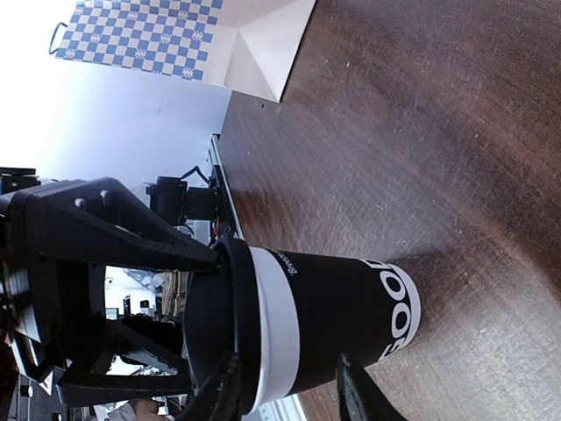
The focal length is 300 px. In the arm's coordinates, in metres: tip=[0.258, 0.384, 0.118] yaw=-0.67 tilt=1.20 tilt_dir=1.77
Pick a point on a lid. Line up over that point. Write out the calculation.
Lid: at (219, 324)
Where the gripper would land: (457, 324)
Gap right in the image: about -0.016 m
Gap up in the image: about 0.014 m
Image right, in the arm's axes = (cos(yaw), sin(yaw)) = (cos(-0.67), sin(-0.67)) = (0.784, -0.621)
Image up, in the arm's axes = (-sin(yaw), cos(yaw)) = (0.621, 0.784)
Move = gap right * image right + gap up * image up = -0.016 * (0.784, -0.621) + 0.014 * (0.621, 0.784) = (-0.004, 0.021) m
New position = tip + move = (0.258, 0.384) + (-0.004, 0.021) = (0.254, 0.405) m
Length of the move = sqrt((-0.004)^2 + 0.021^2) = 0.021 m
Already lined up (within 0.02 m)? 0.021 >= 0.02, so no
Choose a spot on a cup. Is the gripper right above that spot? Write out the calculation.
Cup: at (343, 307)
Where the gripper would land: (457, 324)
Gap right in the image: about -0.013 m
Gap up in the image: about 0.018 m
Image right, in the arm's axes = (cos(yaw), sin(yaw)) = (cos(-0.67), sin(-0.67)) = (0.784, -0.621)
Image up, in the arm's axes = (-sin(yaw), cos(yaw)) = (0.621, 0.784)
Move = gap right * image right + gap up * image up = -0.013 * (0.784, -0.621) + 0.018 * (0.621, 0.784) = (0.001, 0.022) m
New position = tip + move = (0.258, 0.384) + (0.001, 0.022) = (0.259, 0.406) m
Length of the move = sqrt(0.001^2 + 0.022^2) = 0.022 m
Lined up (within 0.02 m)? 0.022 >= 0.02, so no
